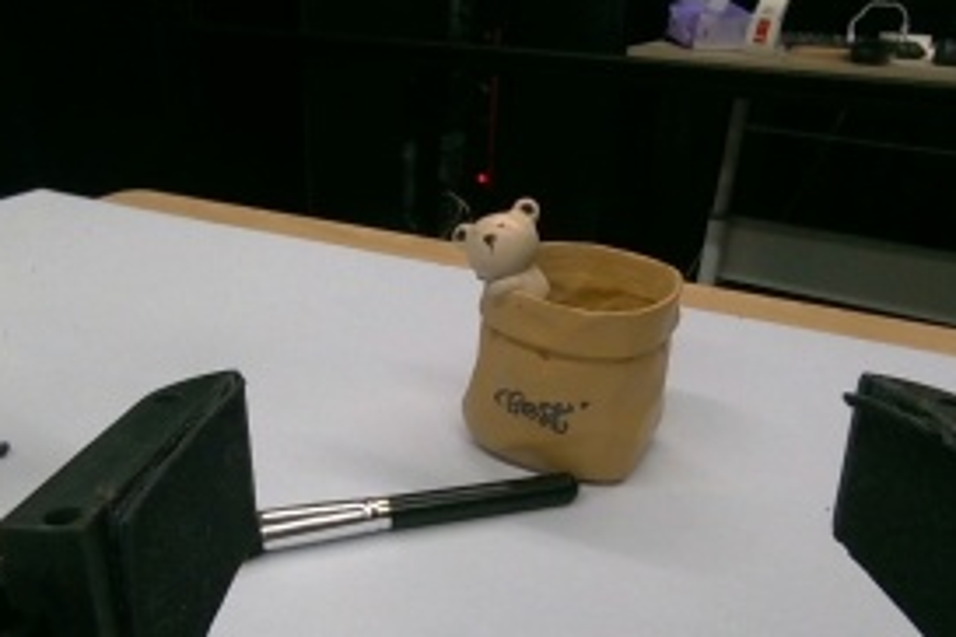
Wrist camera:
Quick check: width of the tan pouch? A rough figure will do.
Approximately 7 centimetres.
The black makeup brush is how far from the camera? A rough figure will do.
I'd say 28 centimetres.
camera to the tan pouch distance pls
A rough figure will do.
Depth: 28 centimetres.
